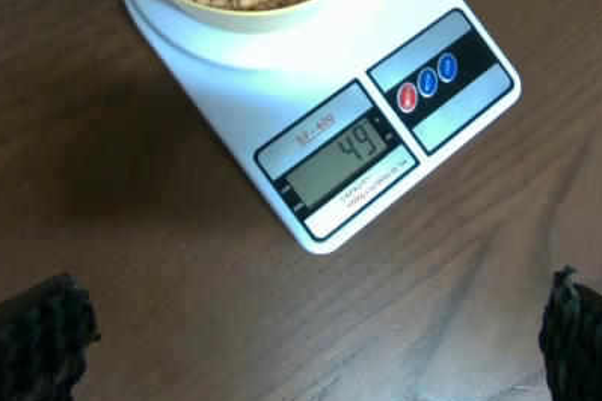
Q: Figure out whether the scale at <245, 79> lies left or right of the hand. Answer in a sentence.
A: The lateral correction needed for the scale at <245, 79> is to the left.
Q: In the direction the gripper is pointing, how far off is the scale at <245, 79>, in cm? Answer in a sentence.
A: The along-axis distance from the fingertips to the scale at <245, 79> works out to 16.0 centimeters.
